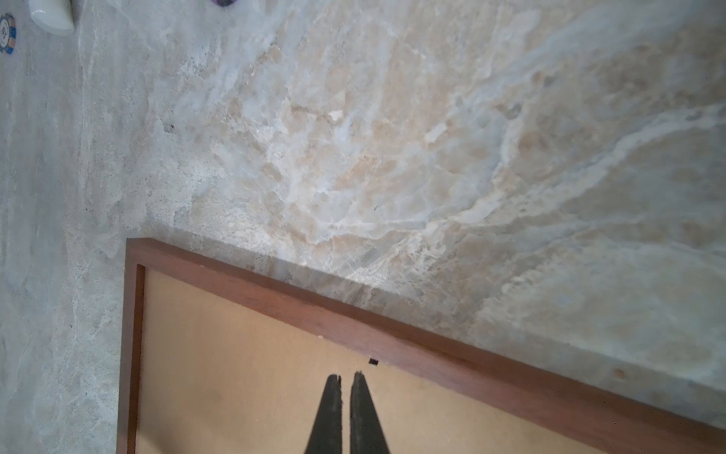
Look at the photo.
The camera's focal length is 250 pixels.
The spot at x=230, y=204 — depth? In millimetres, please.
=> ~176 millimetres
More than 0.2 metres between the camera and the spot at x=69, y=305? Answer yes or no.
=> Yes
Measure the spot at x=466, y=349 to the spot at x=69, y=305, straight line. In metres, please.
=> ~0.395 metres
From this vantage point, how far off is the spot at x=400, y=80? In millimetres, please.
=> ~127 millimetres
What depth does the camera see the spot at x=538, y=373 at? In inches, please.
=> ~4.3 inches
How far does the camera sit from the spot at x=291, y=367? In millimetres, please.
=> ~153 millimetres
